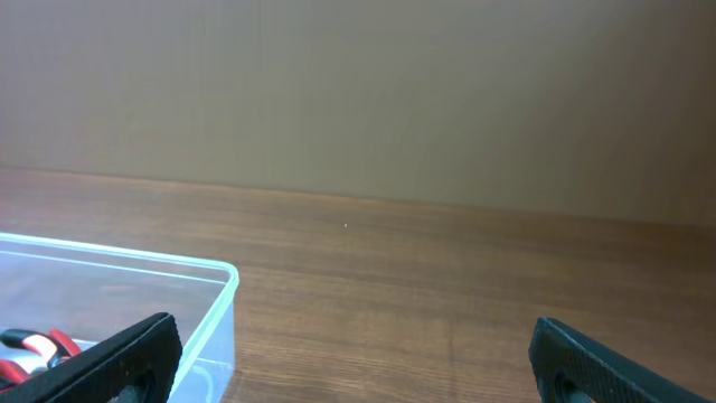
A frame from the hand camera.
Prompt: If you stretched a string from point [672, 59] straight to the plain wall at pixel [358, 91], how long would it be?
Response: The distance separating point [672, 59] and the plain wall at pixel [358, 91] is roughly 45.1 centimeters.

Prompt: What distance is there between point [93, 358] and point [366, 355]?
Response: The direct distance between point [93, 358] and point [366, 355] works out to 29.0 centimeters.

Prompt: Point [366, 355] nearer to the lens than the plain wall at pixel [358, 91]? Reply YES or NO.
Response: YES

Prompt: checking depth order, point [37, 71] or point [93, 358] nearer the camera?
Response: Of point [93, 358] and point [37, 71], the one nearer the lens is point [93, 358].

